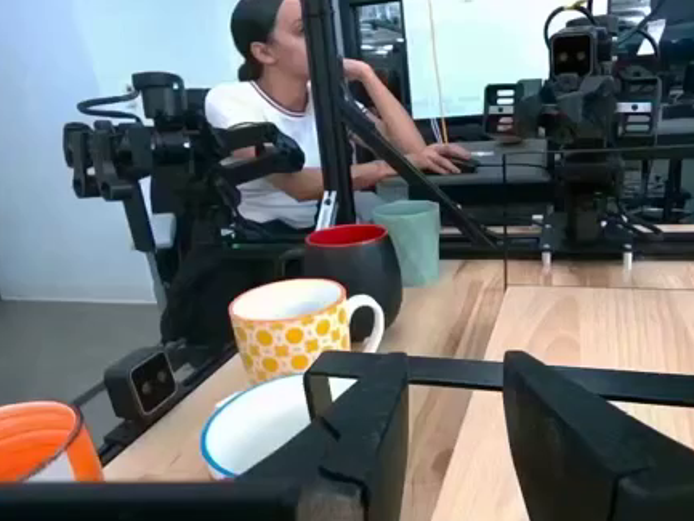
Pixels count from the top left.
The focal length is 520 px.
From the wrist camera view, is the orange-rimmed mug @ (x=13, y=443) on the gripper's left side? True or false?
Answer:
true
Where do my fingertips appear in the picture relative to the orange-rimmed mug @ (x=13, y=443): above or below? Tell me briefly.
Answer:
The fingertips appear above the orange-rimmed mug @ (x=13, y=443) in the picture.
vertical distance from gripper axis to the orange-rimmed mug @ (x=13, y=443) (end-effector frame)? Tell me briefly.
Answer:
Should be 12.2 cm down.
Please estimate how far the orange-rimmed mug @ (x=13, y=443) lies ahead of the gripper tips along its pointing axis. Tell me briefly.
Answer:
Still 13.3 cm.
